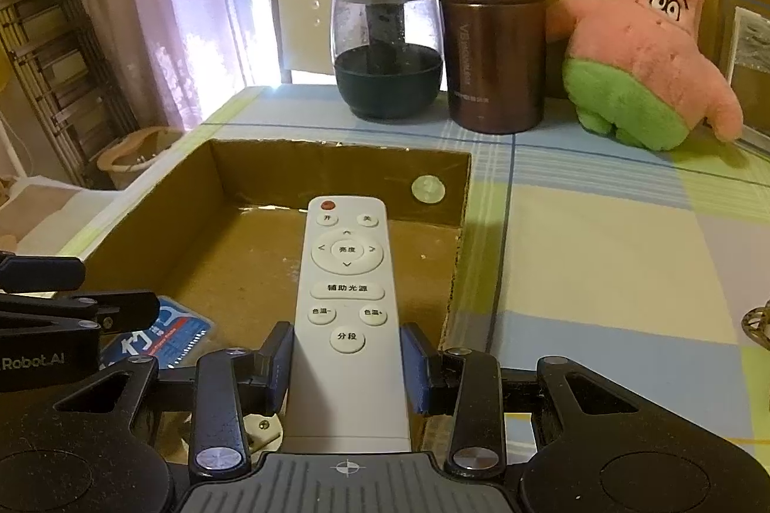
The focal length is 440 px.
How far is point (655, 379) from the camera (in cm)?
19.3
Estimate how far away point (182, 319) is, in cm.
23.9
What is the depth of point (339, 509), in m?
0.048
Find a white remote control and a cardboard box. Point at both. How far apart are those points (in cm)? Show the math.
White remote control: pixel (346, 404), depth ≈ 11.8 cm
Cardboard box: pixel (216, 235), depth ≈ 34.9 cm
Difference across the image ≈ 11.5 cm
Depth difference = 34.9 - 11.8 = 23.1 cm
Total distance = √(difference across the image² + depth difference²) = √(11.5² + 23.1²) = 25.8 cm
